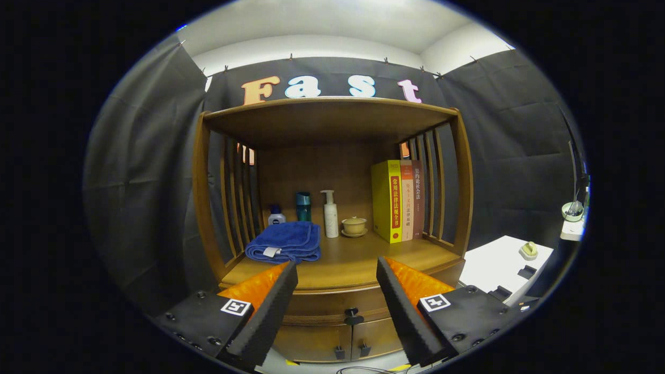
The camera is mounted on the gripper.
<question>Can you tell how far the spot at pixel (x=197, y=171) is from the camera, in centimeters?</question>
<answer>~26.7 centimeters</answer>
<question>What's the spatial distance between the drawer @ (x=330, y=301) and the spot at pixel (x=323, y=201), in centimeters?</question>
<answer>~42.8 centimeters</answer>
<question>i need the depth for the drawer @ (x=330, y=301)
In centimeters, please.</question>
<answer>~27.7 centimeters</answer>
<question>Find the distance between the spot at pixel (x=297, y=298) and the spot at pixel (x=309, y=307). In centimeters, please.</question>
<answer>~4.2 centimeters</answer>
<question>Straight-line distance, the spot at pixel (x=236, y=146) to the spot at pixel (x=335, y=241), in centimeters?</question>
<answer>~46.9 centimeters</answer>
